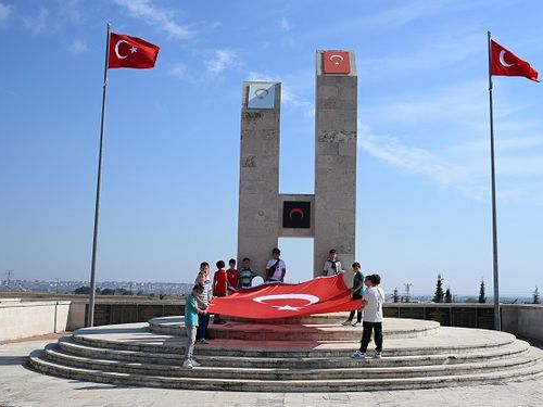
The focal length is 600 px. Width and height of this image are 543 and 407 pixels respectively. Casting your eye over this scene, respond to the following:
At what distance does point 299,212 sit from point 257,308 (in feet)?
18.2

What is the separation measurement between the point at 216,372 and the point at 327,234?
25.7 ft

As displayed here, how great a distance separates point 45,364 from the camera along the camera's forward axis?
1364 centimetres

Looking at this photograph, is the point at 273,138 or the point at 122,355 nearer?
the point at 122,355

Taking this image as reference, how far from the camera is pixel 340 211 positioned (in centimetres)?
1883

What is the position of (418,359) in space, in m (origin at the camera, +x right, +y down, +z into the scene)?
(3.05, 3.24, 12.36)

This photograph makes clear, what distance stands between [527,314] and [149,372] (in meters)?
15.2

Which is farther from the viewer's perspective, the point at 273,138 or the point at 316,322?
the point at 273,138

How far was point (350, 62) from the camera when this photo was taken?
19.7 meters

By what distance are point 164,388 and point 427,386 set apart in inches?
200

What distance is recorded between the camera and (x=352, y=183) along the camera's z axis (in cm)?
1895

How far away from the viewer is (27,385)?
1190 cm

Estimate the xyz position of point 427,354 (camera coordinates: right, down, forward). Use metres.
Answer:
(3.32, 3.22, 12.71)

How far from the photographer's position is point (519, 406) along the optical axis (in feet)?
32.8

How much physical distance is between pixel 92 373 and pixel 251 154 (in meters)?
8.94

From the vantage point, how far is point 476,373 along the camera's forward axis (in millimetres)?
12369

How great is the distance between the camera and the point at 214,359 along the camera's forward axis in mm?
12195

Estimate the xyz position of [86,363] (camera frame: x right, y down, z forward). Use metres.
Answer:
(-4.00, 3.45, 13.15)

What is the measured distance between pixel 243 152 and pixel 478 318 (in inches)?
429

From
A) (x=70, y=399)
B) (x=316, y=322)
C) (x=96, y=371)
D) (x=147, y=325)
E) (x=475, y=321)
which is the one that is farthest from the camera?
(x=475, y=321)

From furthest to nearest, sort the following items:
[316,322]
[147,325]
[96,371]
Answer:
[147,325], [316,322], [96,371]

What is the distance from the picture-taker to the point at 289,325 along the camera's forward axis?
1509 cm
